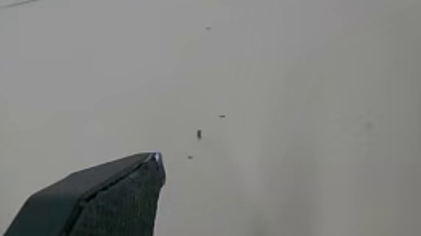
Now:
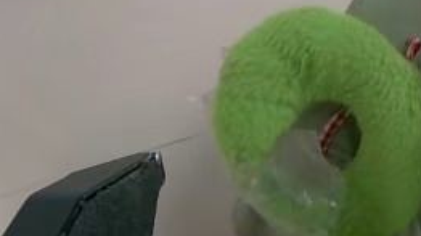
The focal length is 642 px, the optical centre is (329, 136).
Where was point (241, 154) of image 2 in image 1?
moved
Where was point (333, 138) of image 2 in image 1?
moved
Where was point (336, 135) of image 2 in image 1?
moved
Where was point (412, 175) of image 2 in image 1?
moved
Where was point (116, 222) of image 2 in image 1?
on the gripper
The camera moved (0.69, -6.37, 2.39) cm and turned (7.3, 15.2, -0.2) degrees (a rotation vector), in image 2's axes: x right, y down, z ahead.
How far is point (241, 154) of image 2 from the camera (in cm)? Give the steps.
In image 1: it moved, so can't triangulate
Depth by eye ≈ 17.9 cm
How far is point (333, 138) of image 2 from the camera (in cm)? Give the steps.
In image 1: it moved, so can't triangulate
Depth by eye ≈ 18.5 cm
